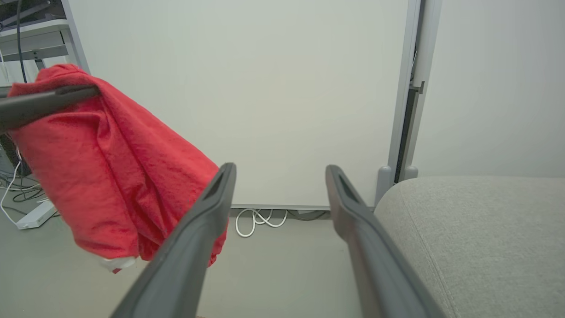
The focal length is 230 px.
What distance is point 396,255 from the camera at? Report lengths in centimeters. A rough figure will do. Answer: around 6 cm
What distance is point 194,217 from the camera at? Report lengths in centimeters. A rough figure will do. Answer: around 8 cm
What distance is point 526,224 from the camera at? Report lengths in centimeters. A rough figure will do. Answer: around 29 cm
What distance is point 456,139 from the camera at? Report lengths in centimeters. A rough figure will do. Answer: around 67 cm
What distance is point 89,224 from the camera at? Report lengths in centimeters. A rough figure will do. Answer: around 17 cm
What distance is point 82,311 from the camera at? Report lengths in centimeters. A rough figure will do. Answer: around 59 cm
